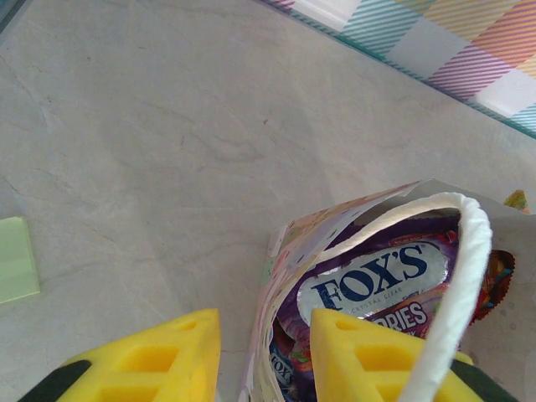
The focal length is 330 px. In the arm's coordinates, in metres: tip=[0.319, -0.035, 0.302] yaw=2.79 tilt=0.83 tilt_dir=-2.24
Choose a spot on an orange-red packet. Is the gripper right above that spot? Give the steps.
Orange-red packet: pixel (501, 276)
Where the gripper would land: (180, 316)
Gap right in the image ~ 0.207 m
Gap up in the image ~ 0.026 m
Image right, in the arm's axes = (cos(yaw), sin(yaw)) = (cos(2.79), sin(2.79)) = (-0.939, 0.344)
Image up, in the arm's axes = (-sin(yaw), cos(yaw)) = (-0.344, -0.939)
Move = gap right * image right + gap up * image up = 0.207 * (-0.939, 0.344) + 0.026 * (-0.344, -0.939) = (-0.203, 0.047) m
Goal = tip + move = (0.319, -0.035) + (-0.203, 0.047) = (0.116, 0.012) m
Distance to move = sqrt((-0.203)**2 + 0.047**2) = 0.208 m
Lined up (within 0.02 m)? 0.208 >= 0.02, so no
